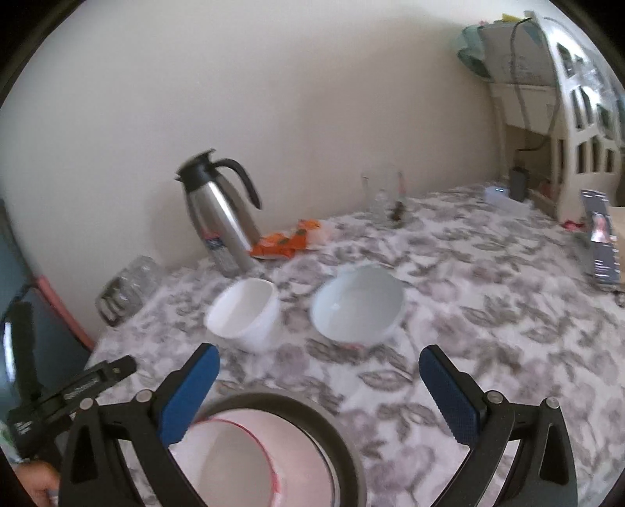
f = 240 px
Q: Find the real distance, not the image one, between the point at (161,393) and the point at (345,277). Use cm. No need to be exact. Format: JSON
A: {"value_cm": 28}
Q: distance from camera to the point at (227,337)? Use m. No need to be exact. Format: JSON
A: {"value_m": 0.29}
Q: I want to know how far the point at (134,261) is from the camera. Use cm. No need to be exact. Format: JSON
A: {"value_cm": 66}
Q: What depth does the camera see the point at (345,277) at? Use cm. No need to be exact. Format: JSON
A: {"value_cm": 32}
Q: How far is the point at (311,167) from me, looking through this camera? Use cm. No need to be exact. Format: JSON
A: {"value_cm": 55}
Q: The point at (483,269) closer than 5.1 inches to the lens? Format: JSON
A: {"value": false}
